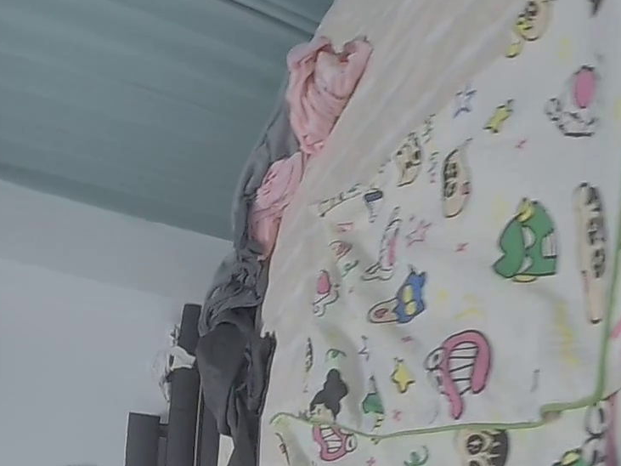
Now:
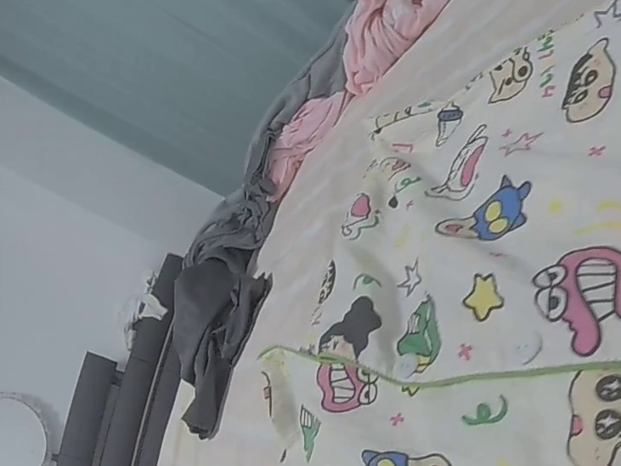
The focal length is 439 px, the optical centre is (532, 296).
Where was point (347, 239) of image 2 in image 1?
[315, 316]
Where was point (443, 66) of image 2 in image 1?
[369, 134]
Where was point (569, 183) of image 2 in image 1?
[447, 275]
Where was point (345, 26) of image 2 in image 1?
[286, 94]
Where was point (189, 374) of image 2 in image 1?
[225, 428]
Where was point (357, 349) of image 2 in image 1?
[334, 413]
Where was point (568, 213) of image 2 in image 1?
[449, 300]
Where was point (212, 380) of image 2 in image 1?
[245, 430]
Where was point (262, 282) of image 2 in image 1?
[268, 340]
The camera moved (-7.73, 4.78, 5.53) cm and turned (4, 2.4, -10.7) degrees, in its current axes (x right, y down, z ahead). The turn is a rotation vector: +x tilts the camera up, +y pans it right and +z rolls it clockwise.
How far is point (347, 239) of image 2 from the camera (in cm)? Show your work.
Same point in image 1: (315, 316)
Lens distortion: too large to triangulate
Depth by eye ≈ 31.5 cm
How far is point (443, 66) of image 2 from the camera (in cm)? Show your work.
Same point in image 1: (369, 134)
Lens distortion: too large to triangulate
Depth by eye ≈ 40.3 cm
